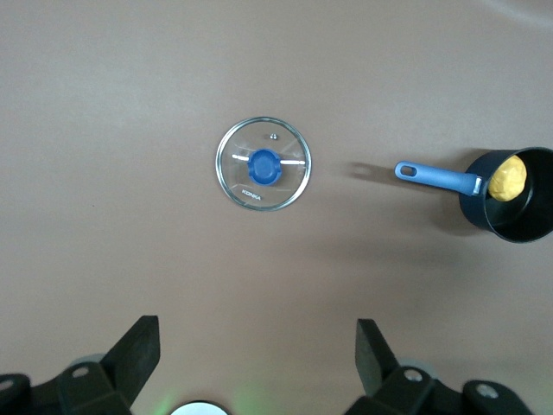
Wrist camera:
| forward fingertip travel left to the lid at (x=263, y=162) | 0.403 m |
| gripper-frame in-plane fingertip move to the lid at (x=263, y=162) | left by 0.016 m, up by 0.107 m |
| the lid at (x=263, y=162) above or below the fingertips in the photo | above |
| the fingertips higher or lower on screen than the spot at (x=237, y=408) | higher |
